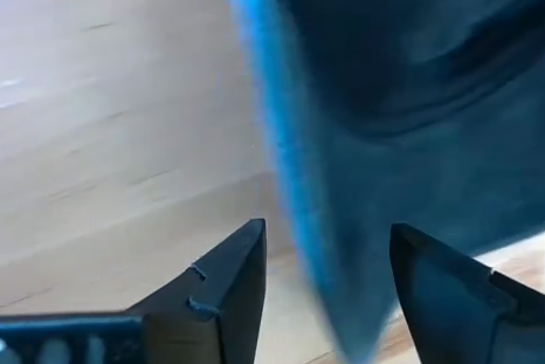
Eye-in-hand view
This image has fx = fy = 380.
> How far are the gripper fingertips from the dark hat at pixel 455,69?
10.9 centimetres
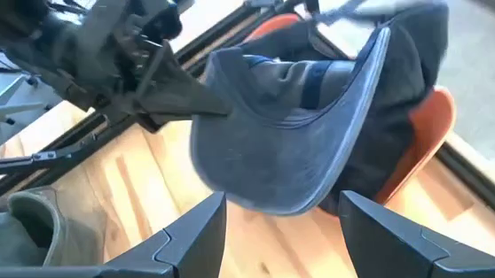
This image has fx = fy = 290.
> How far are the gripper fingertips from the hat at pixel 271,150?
13.2 centimetres
